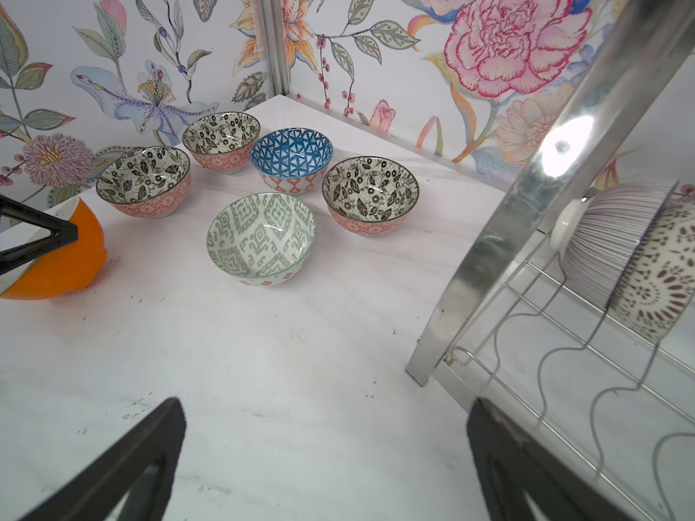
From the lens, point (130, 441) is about 2.8 in away.
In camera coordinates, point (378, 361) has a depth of 11.4 in.
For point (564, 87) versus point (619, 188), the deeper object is point (564, 87).
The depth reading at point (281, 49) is 23.7 in.
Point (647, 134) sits 14.5 in from the camera.
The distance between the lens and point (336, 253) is 14.4 in.
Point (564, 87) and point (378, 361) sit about 15.5 in from each other.
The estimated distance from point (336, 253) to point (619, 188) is 10.5 in.
